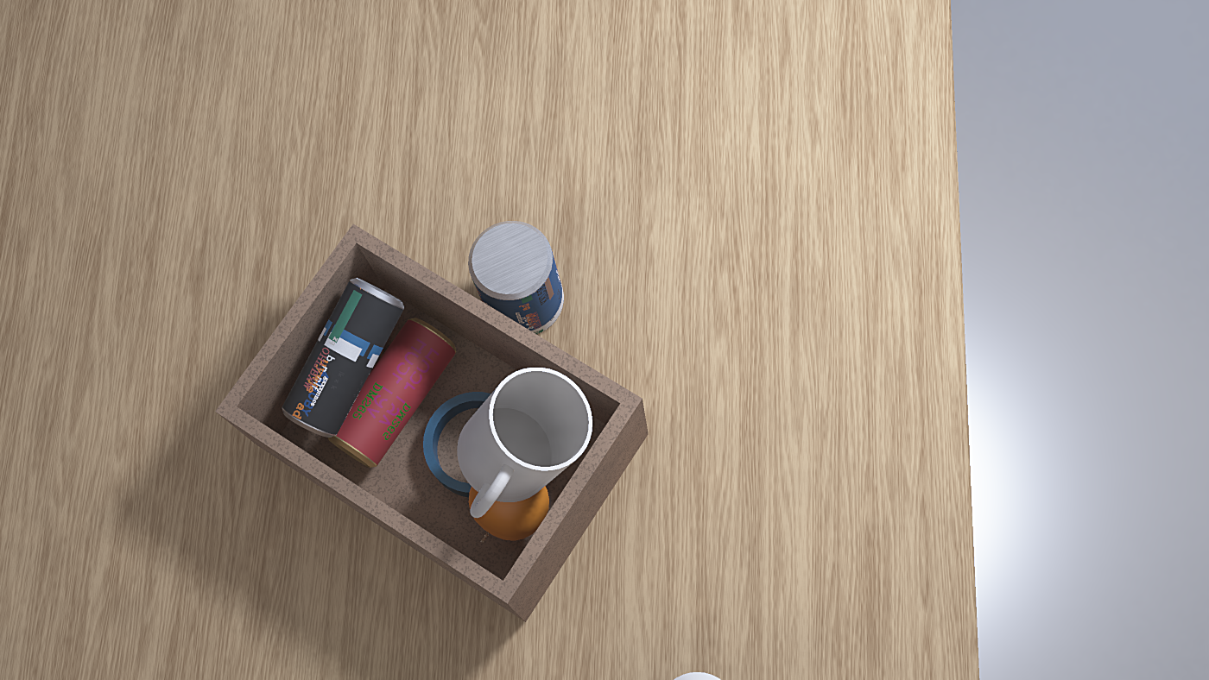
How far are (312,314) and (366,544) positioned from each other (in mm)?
213

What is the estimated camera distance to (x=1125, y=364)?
194.1cm

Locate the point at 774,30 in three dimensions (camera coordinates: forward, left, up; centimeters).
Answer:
(143.6, -16.7, 30.5)

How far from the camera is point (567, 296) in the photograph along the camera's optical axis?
1.364 m

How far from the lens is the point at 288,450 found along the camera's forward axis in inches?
47.69

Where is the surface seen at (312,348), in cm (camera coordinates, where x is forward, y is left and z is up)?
(130.0, 26.1, -0.7)

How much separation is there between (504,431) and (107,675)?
0.420m

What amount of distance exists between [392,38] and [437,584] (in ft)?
1.812

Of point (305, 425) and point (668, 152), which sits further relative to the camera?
point (668, 152)

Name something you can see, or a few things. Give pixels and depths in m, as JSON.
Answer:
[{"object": "mug", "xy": [528, 431], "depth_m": 1.240}]

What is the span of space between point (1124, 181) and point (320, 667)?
1.327 m

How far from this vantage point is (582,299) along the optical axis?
1363 millimetres

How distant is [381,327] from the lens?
4.108 feet

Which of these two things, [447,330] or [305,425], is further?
[447,330]

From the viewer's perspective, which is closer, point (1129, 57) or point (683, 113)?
point (683, 113)

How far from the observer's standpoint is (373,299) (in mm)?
1244

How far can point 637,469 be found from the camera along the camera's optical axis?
1.309 m

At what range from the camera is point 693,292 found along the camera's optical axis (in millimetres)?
1357
